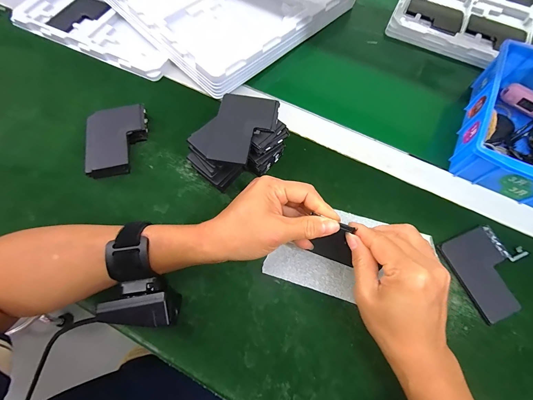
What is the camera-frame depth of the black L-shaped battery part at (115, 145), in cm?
33.9
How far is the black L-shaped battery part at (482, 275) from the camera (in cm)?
29.7
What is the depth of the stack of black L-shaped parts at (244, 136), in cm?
30.8
